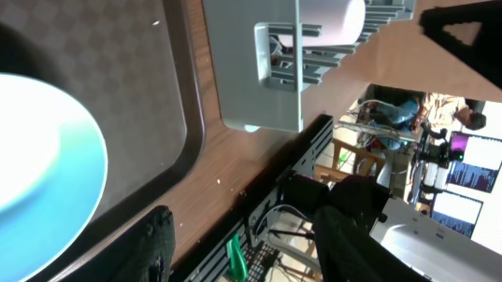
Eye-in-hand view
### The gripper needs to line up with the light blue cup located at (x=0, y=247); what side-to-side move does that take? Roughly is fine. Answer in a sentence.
I'd say 6 inches to the left.

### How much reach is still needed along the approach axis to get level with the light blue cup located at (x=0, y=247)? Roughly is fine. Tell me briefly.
Close to 2 inches.

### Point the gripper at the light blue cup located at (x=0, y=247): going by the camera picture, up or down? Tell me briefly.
Down.

